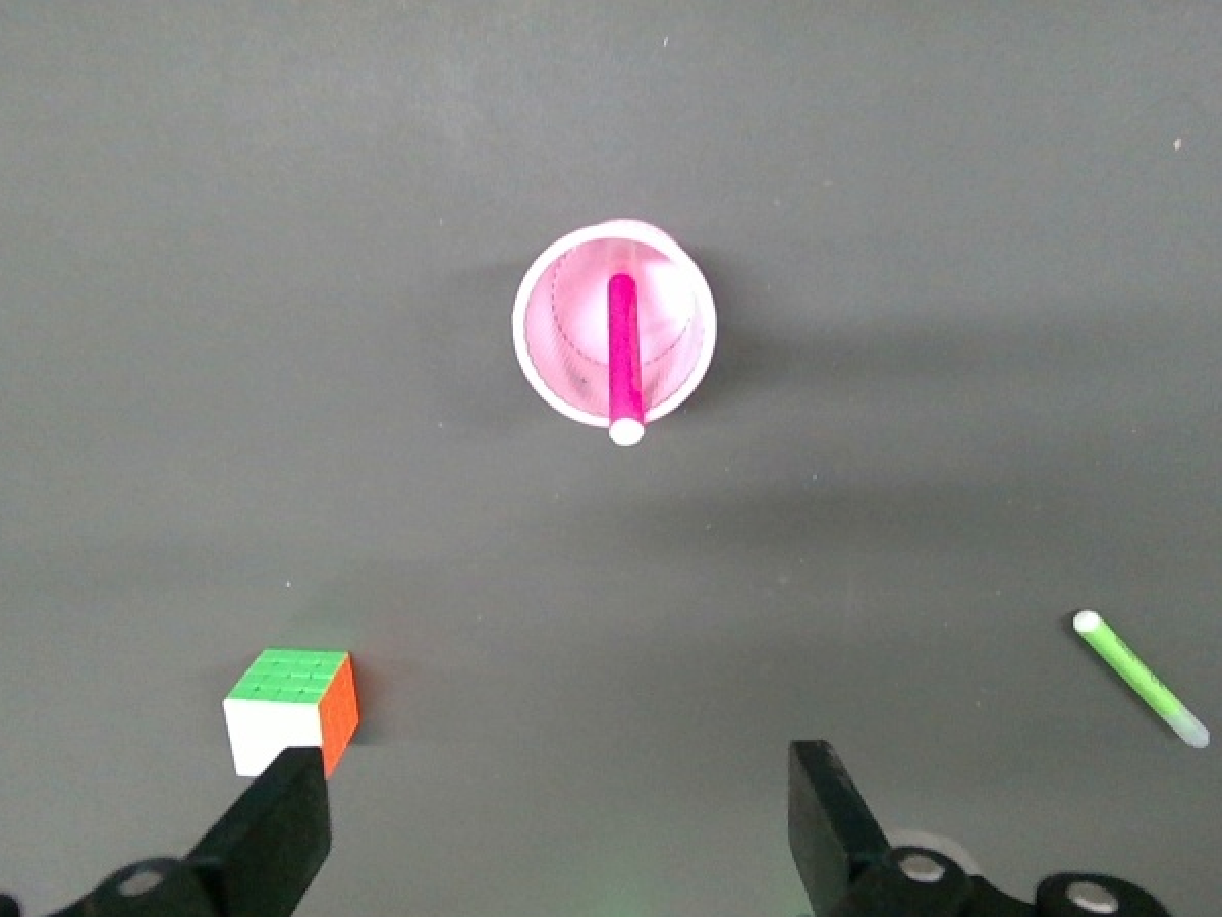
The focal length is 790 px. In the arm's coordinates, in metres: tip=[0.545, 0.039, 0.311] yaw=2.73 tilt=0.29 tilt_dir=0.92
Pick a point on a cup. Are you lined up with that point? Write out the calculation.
Cup: at (567, 331)
Going straight down, the gripper lands at: (629, 408)
Offset right in the image ≈ -0.032 m
Offset up in the image ≈ 0.047 m
Image right, in the arm's axes = (cos(yaw), sin(yaw)) = (cos(2.73), sin(2.73)) = (-0.916, 0.400)
Image up, in the arm's axes = (-sin(yaw), cos(yaw)) = (-0.400, -0.916)
Move = offset right × image right + offset up × image up = -0.032 × (-0.916, 0.400) + 0.047 × (-0.400, -0.916) = (0.011, -0.056) m
Target = tip + move = (0.545, 0.039) + (0.011, -0.056) = (0.556, -0.017) m
Length of the move = √(0.011² + (-0.056)²) = 0.057 m
Lined up (within 0.02 m)? 0.057 ≥ 0.02, so no
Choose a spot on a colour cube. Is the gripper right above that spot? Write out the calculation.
Colour cube: at (294, 708)
Going straight down, the gripper lands at: (629, 408)
Offset right in the image ≈ -0.207 m
Offset up in the image ≈ -0.174 m
Image right, in the arm's axes = (cos(yaw), sin(yaw)) = (cos(2.73), sin(2.73)) = (-0.916, 0.400)
Image up, in the arm's axes = (-sin(yaw), cos(yaw)) = (-0.400, -0.916)
Move = offset right × image right + offset up × image up = -0.207 × (-0.916, 0.400) + (-0.174) × (-0.400, -0.916) = (0.259, 0.077) m
Target = tip + move = (0.545, 0.039) + (0.259, 0.077) = (0.804, 0.116) m
Length of the move = √(0.259² + 0.077²) = 0.270 m
Lined up (within 0.02 m)? 0.270 ≥ 0.02, so no
